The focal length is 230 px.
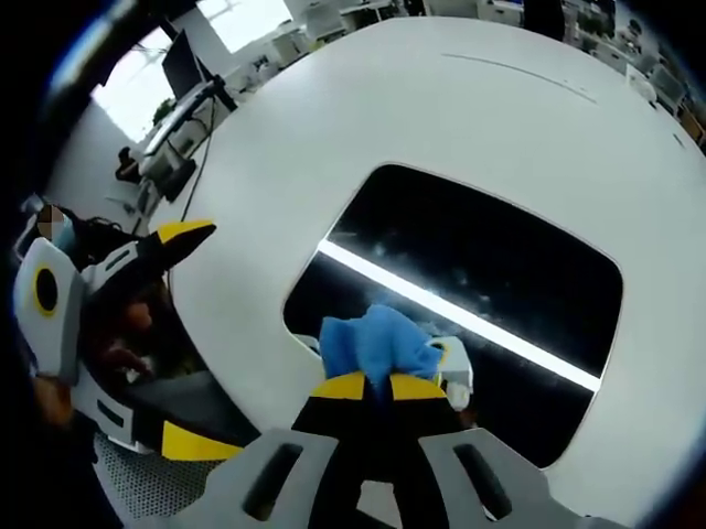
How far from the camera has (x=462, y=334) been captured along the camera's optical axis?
12.9cm

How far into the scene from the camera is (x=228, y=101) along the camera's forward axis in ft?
1.87

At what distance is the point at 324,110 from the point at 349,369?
32.3 cm

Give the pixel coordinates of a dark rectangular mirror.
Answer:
[485, 265]

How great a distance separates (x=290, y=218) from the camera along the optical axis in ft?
0.68

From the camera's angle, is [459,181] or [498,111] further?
[498,111]

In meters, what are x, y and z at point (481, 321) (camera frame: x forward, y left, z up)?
(0.128, -0.070, -0.032)

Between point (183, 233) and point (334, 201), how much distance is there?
13.1 centimetres

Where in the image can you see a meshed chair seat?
(143, 473)

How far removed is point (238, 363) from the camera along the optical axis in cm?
16.9

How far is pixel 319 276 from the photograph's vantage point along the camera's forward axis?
0.17m

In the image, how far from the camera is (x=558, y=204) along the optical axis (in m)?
0.14

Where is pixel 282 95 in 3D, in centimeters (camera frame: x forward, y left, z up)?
(35.4, 17.3, 35.6)

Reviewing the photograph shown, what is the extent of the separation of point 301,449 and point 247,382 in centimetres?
14.0

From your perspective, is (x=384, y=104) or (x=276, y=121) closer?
(x=384, y=104)

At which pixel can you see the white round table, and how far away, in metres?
(441, 99), 0.218 metres

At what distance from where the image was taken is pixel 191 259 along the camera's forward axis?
0.787 feet

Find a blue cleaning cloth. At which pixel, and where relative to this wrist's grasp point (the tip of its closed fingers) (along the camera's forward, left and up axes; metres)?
[375,342], offset (-0.018, 0.007, 0.020)

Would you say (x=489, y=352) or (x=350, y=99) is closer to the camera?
(x=489, y=352)

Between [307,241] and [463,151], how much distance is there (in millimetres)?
163

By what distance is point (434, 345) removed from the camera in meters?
0.12
